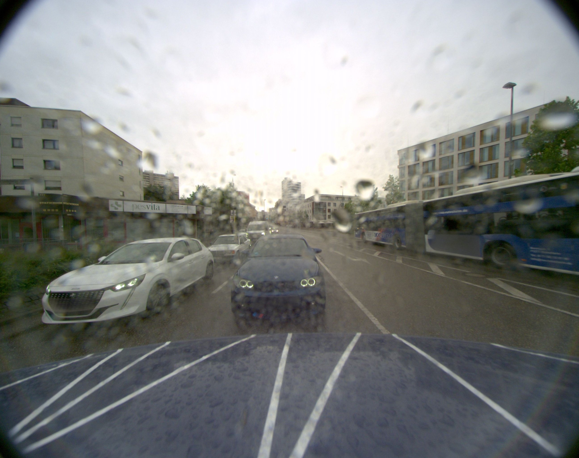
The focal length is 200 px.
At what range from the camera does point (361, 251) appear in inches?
533

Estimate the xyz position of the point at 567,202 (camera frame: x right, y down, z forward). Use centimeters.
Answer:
(700, -71, 514)

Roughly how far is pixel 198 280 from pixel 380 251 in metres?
11.5

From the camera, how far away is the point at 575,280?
511 centimetres

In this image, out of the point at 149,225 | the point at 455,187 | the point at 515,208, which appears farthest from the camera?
the point at 455,187

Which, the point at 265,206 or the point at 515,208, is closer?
the point at 515,208

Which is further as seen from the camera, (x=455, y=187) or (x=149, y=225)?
(x=455, y=187)

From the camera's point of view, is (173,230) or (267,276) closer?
(267,276)

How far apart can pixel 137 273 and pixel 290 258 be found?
3.29 metres

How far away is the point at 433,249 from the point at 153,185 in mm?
68700

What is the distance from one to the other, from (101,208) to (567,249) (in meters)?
22.6

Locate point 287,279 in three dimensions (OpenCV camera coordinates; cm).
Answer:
(-6, 82, 344)

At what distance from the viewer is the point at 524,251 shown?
616cm

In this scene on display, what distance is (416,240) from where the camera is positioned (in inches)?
431

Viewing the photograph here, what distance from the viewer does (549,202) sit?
5.46 meters

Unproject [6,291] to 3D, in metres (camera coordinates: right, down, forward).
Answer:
(-5.96, 1.25, 4.27)

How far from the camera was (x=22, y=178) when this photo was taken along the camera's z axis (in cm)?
2675

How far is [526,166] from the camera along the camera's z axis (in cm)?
1159

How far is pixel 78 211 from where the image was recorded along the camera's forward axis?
11448mm

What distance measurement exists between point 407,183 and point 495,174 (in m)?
15.5

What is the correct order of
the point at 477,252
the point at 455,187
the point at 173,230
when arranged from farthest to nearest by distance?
the point at 455,187 > the point at 173,230 > the point at 477,252

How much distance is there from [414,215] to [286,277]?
1019 cm

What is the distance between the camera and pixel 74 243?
1543 centimetres
